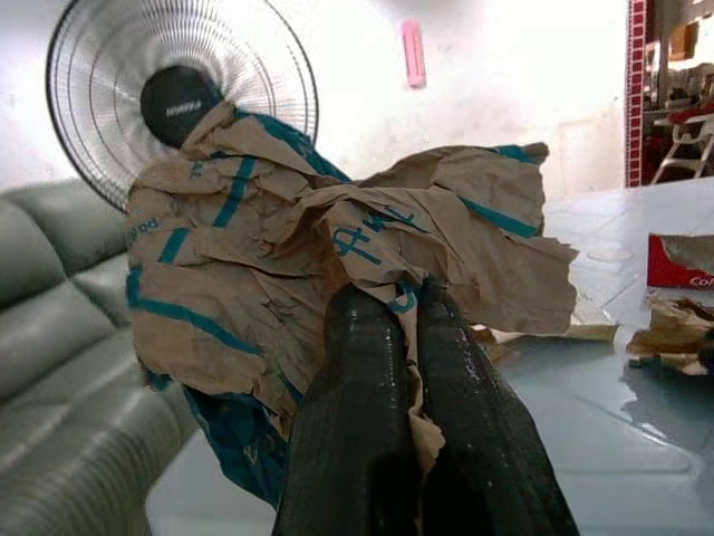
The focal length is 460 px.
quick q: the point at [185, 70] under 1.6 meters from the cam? Yes.
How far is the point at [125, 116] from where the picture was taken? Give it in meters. 0.715 meters.
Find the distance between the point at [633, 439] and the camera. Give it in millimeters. 248 millimeters.
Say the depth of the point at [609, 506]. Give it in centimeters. 21.1 centimeters.
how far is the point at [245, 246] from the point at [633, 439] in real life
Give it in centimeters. 24.2 centimeters.
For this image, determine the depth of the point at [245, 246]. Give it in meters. 0.126 meters.
